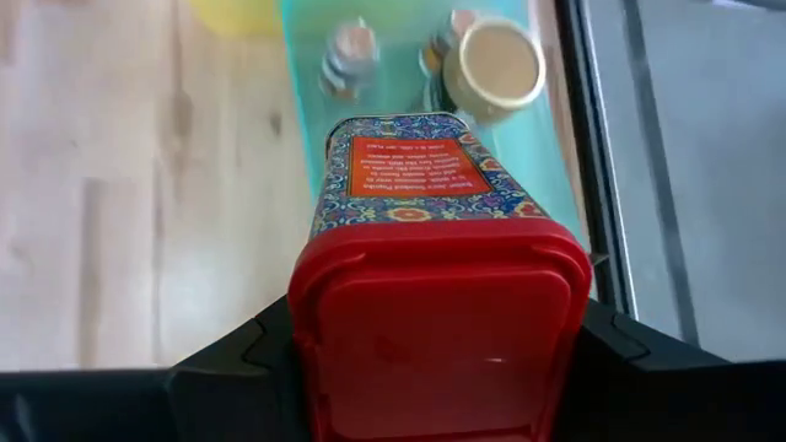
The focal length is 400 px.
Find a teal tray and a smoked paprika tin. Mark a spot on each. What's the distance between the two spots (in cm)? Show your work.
Teal tray: pixel (405, 20), depth ~ 34.9 cm
Smoked paprika tin: pixel (443, 274), depth ~ 6.2 cm
Difference in the image plane ~ 18.2 cm
Depth difference = 34.9 - 6.2 = 28.7 cm
Distance = sqrt(difference in the image plane**2 + depth difference**2) = sqrt(18.2**2 + 28.7**2) = 34.0 cm
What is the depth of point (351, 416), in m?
0.072
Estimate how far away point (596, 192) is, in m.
0.370
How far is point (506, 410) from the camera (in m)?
0.075
